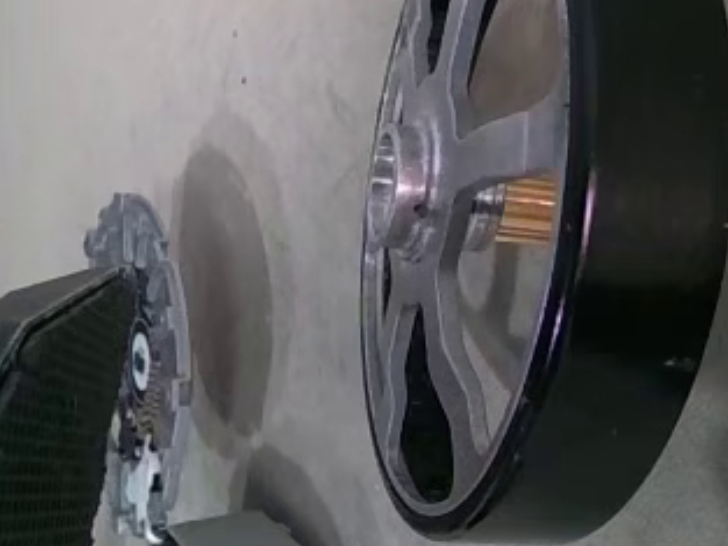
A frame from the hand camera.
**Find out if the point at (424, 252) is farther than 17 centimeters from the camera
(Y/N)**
N

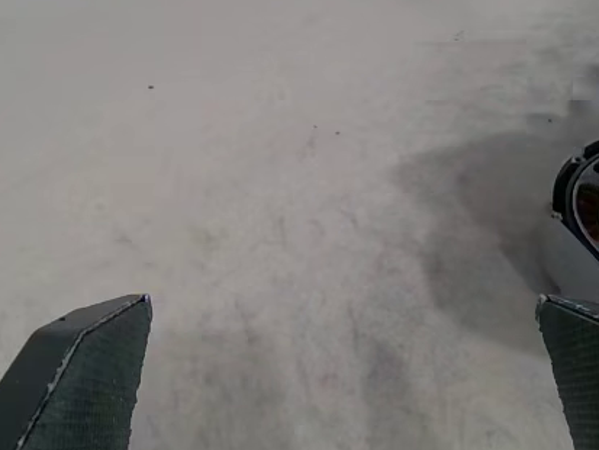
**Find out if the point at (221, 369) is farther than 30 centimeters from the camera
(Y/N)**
N

